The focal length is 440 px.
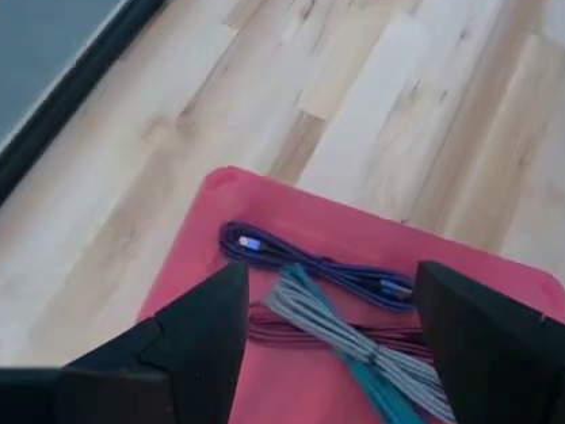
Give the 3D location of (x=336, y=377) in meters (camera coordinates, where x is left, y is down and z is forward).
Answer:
(-0.040, 0.123, 0.326)

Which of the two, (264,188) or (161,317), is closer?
(161,317)

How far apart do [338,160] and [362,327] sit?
0.478ft

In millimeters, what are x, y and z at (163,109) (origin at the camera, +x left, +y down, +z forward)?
(114, -99, 423)

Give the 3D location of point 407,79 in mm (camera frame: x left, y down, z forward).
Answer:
(-119, -127, 413)

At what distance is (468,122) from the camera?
39.2 centimetres

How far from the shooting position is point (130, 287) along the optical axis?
36.4 centimetres

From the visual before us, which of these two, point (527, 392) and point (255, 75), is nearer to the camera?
point (527, 392)

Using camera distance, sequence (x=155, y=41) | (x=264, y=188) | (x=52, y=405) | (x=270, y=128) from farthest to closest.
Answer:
1. (x=155, y=41)
2. (x=270, y=128)
3. (x=264, y=188)
4. (x=52, y=405)

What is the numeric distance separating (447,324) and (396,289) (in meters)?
0.250

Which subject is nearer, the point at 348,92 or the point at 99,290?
the point at 99,290

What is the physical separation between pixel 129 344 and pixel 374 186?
1.086ft

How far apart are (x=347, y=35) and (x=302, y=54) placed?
50mm

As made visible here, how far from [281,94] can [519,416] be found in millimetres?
383

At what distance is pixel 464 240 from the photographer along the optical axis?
35.5 cm

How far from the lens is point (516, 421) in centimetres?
6.6

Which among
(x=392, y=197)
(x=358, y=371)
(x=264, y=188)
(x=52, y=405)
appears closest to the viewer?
(x=52, y=405)

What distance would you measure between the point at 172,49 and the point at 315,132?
175 mm

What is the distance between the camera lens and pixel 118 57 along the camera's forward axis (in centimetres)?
44.9

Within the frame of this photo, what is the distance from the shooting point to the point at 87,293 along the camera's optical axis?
1.201ft

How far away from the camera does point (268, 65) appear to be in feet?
1.417

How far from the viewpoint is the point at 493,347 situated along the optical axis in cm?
7.2

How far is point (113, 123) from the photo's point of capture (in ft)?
1.384
